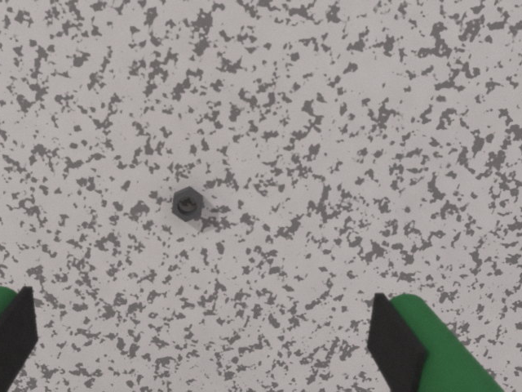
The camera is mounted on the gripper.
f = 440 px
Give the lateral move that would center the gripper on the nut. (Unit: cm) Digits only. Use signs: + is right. -1.0
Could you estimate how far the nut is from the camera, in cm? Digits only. 19.1
